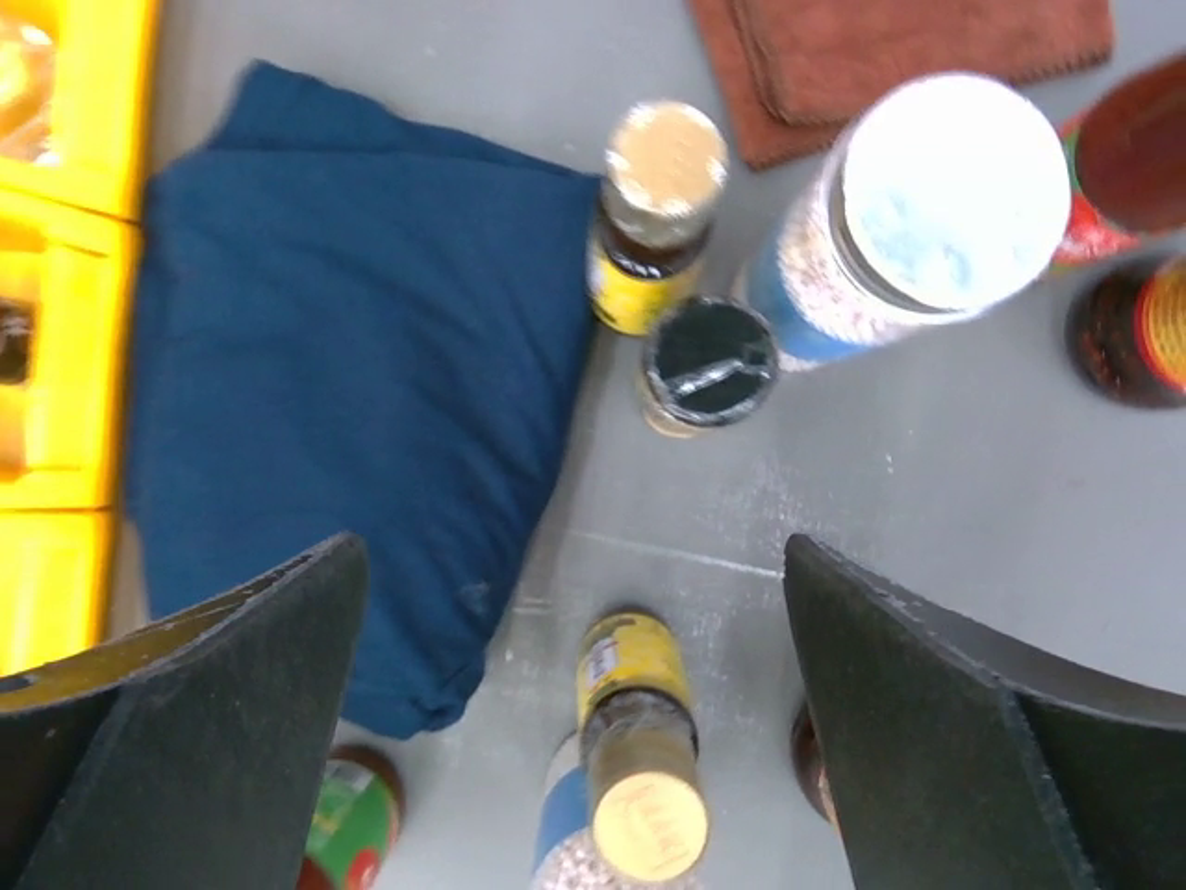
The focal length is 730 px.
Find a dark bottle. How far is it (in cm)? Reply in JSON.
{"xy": [1125, 325], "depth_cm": 28.5}
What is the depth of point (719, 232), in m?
0.325
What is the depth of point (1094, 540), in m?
0.322
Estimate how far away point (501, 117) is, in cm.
32.5
